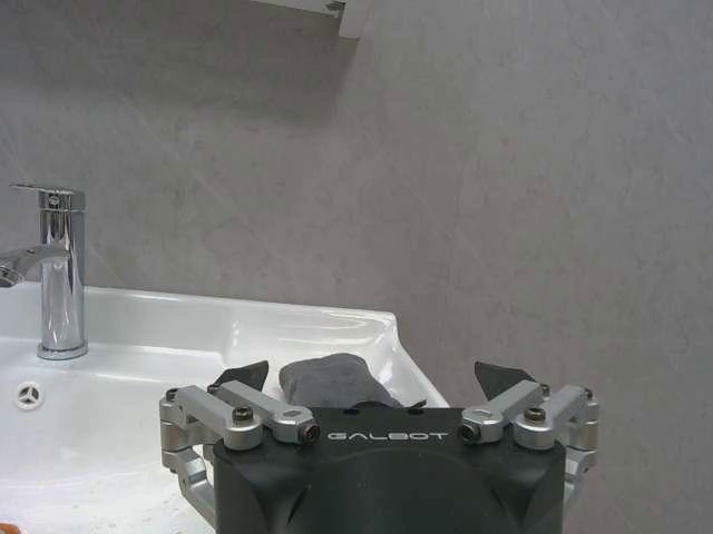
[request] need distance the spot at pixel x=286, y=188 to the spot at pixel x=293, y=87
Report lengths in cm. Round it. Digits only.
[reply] 13
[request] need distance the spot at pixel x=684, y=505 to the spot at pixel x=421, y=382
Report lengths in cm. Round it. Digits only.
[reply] 63
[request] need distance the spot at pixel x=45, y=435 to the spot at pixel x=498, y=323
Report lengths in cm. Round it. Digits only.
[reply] 58
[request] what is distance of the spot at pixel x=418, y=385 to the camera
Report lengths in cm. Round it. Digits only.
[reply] 43
